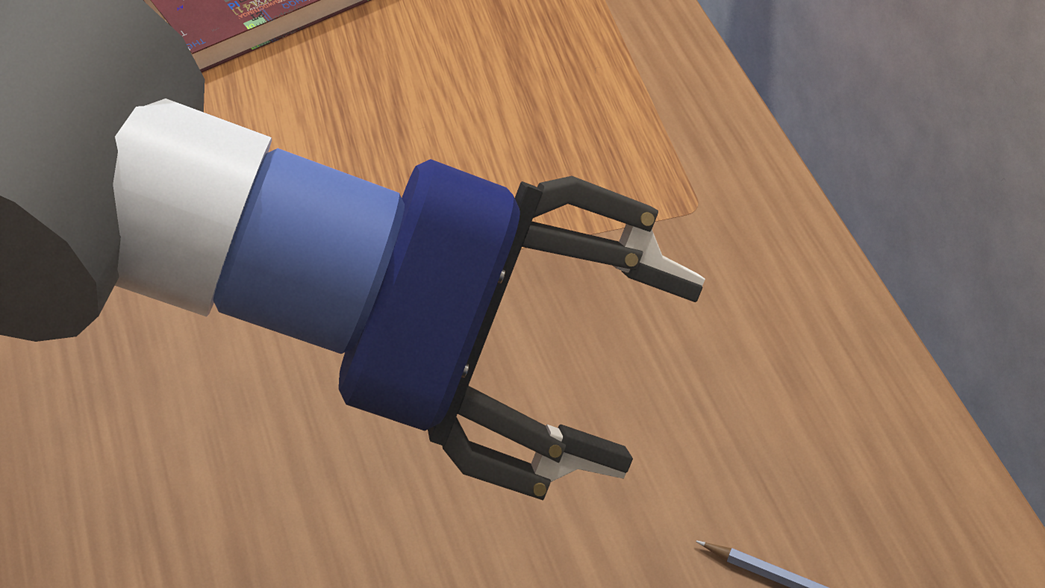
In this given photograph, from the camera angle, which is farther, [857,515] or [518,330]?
[518,330]

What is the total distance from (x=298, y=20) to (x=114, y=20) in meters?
0.39

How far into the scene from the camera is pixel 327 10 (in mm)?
817

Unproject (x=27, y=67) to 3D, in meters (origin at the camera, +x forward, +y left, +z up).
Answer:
(0.400, 0.149, 0.068)

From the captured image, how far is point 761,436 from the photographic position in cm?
64.1

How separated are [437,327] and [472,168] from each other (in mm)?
323

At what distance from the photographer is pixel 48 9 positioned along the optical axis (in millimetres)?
415

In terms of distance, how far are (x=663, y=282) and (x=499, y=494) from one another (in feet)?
0.65

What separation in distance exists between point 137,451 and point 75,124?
26.9 cm

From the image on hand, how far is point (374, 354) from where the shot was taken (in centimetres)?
43.2

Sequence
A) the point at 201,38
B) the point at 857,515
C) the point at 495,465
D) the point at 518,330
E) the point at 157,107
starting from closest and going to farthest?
the point at 157,107
the point at 495,465
the point at 857,515
the point at 518,330
the point at 201,38

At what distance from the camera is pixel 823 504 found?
0.62 meters

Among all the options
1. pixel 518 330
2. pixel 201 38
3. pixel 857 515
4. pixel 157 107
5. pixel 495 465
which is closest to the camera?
pixel 157 107

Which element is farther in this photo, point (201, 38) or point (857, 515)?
point (201, 38)

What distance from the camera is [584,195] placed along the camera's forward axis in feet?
1.48

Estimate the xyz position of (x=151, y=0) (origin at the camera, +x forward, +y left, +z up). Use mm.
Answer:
(802, 224, 177)

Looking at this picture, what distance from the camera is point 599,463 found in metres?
0.47

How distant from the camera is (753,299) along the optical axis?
2.267ft

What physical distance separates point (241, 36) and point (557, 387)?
303mm

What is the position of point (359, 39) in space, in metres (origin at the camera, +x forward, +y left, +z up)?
(0.808, 0.099, 0.155)

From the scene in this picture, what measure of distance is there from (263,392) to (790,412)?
10.20 inches

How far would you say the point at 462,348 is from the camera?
1.427 ft

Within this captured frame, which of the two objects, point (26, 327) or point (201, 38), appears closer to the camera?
point (26, 327)
